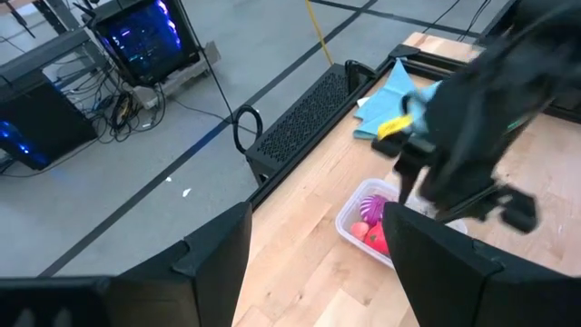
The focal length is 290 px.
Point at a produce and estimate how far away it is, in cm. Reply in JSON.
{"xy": [376, 241], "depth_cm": 45.0}
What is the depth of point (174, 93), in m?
2.415
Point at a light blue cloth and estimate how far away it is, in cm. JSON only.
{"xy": [382, 109], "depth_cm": 66.1}
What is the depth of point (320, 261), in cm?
48.6
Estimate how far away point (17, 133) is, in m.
1.935
